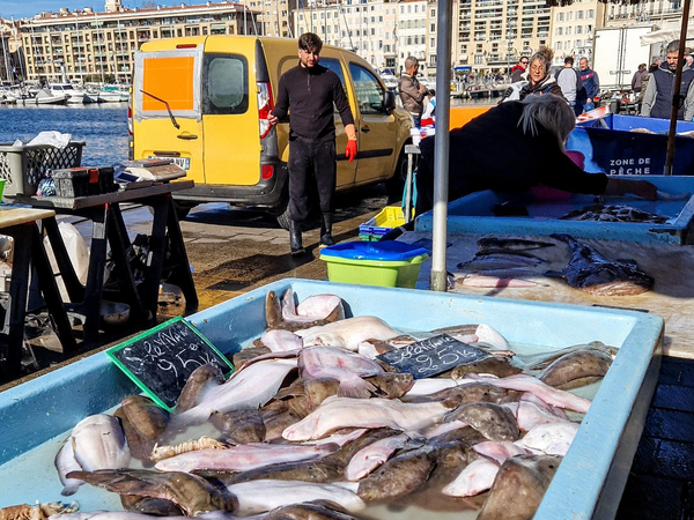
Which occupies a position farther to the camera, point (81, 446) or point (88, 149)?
point (88, 149)

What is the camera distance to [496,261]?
4.32m

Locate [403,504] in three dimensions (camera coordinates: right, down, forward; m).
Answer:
(0.16, 0.69, 1.97)

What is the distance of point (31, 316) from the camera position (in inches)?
203

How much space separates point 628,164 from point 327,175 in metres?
4.69

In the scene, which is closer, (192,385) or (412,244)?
(192,385)

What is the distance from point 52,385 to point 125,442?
321mm

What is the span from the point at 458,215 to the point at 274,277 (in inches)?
78.3

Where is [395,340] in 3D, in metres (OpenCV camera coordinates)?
(0.22, 0.36, 3.15)

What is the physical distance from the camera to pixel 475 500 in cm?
198

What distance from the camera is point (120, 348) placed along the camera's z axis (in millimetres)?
2681

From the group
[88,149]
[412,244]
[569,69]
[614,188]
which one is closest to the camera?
[412,244]

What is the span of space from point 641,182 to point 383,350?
4.73 meters

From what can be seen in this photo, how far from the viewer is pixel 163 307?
5.90 meters

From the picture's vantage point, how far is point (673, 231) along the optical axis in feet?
14.6

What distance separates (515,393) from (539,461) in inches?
23.5

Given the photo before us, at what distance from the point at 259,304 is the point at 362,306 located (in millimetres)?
513

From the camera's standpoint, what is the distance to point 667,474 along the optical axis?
3.14m

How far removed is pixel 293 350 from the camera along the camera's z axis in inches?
117

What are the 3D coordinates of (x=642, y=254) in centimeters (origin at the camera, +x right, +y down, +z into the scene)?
(181, -3, 430)

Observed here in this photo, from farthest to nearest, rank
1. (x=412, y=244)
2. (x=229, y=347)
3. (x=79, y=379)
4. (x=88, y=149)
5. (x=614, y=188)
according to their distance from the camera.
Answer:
1. (x=88, y=149)
2. (x=614, y=188)
3. (x=412, y=244)
4. (x=229, y=347)
5. (x=79, y=379)

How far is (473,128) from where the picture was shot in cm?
596

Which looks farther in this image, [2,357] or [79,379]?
[2,357]
